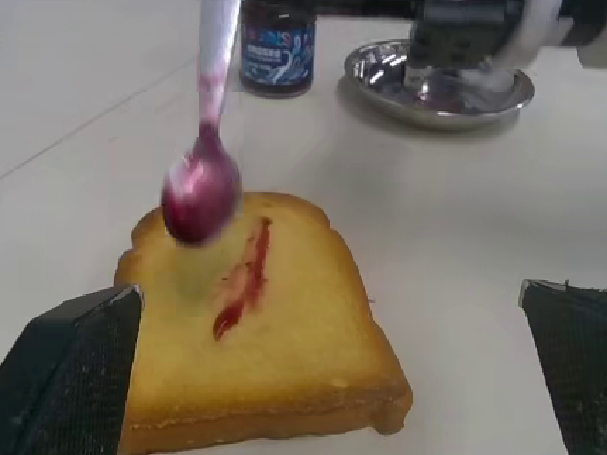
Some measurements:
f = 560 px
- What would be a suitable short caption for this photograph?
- Spoon spreading red jam on bread
- At what distance from the camera does the spot at (433, 245) appear?
- The camera is 29.3 cm from the spot at (433, 245).
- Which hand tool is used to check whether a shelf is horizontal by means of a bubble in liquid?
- A spirit level
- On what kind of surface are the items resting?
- A plain white tabletop
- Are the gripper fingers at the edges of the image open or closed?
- Open
- Tell me the distance from the camera to the point at (200, 197).
- Maybe 19.7 cm.
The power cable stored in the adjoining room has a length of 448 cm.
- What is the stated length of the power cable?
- The power cable is 448 cm long.
